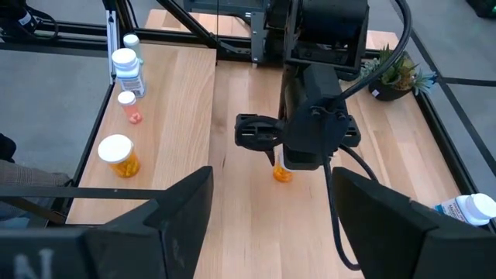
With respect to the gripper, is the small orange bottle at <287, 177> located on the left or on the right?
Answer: right
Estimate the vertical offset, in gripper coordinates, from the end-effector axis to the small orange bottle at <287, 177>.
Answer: down: 182 mm
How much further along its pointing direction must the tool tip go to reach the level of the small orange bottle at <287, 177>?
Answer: 314 mm
